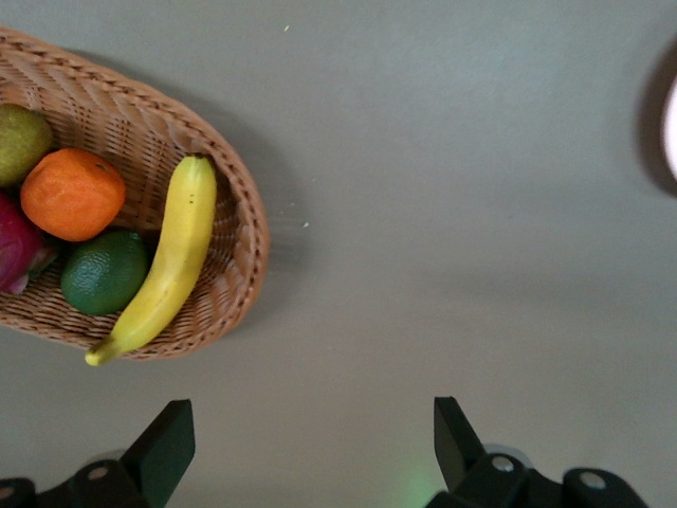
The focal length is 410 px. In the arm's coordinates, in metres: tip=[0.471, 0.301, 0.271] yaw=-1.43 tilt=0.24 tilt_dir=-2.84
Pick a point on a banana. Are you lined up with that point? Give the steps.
Banana: pixel (180, 258)
Where the gripper would land: (317, 224)
Error right in the image ≈ -0.121 m
Error up in the image ≈ -0.012 m
Image right, in the arm's axes = (cos(yaw), sin(yaw)) = (cos(-1.43), sin(-1.43)) = (0.140, -0.990)
Image up, in the arm's axes = (-sin(yaw), cos(yaw)) = (0.990, 0.140)
Move = error right × image right + error up × image up = -0.121 × (0.140, -0.990) + (-0.012) × (0.990, 0.140) = (-0.029, 0.118) m
Target = tip + move = (0.471, 0.301) + (-0.029, 0.118) = (0.442, 0.419) m
Distance to move = √((-0.029)² + 0.118²) = 0.122 m
Lined up (within 0.02 m)? 0.122 ≥ 0.02, so no
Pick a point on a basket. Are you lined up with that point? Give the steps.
Basket: pixel (99, 111)
Where the gripper would land: (317, 224)
Error right in the image ≈ -0.184 m
Error up in the image ≈ 0.111 m
Image right, in the arm's axes = (cos(yaw), sin(yaw)) = (cos(-1.43), sin(-1.43)) = (0.140, -0.990)
Image up, in the arm's axes = (-sin(yaw), cos(yaw)) = (0.990, 0.140)
Move = error right × image right + error up × image up = -0.184 × (0.140, -0.990) + 0.111 × (0.990, 0.140) = (0.084, 0.198) m
Target = tip + move = (0.471, 0.301) + (0.084, 0.198) = (0.555, 0.499) m
Distance to move = √(0.084² + 0.198²) = 0.215 m
Lined up (within 0.02 m)? 0.215 ≥ 0.02, so no
